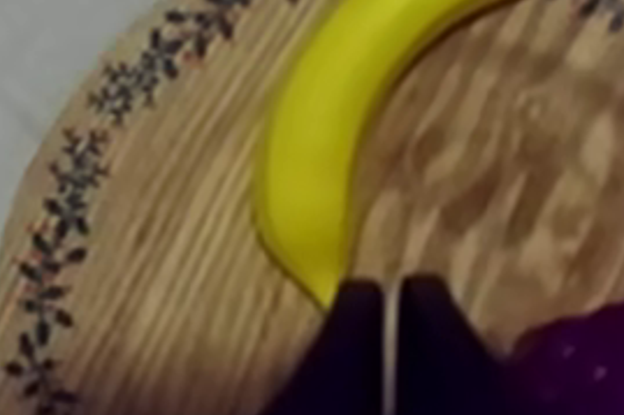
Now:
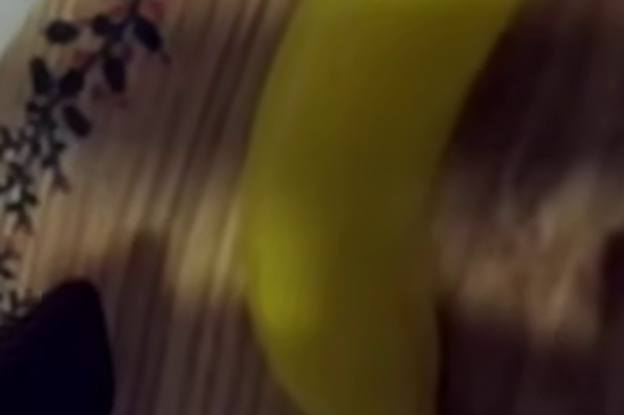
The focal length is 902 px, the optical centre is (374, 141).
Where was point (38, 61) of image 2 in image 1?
[156, 31]
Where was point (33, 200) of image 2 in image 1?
[129, 108]
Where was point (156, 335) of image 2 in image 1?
[182, 203]
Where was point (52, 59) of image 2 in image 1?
[164, 32]
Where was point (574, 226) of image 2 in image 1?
[443, 181]
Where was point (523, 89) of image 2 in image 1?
[425, 100]
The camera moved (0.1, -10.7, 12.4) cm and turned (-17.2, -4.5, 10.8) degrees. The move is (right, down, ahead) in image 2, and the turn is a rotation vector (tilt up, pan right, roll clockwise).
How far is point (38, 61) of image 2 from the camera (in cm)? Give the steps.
Match in image 1: (156, 31)
Lens distortion: too large to triangulate
Depth by eye ~ 18.6 cm
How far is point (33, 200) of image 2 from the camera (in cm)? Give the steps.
Match in image 1: (129, 108)
Lens distortion: too large to triangulate
Depth by eye ~ 19.1 cm
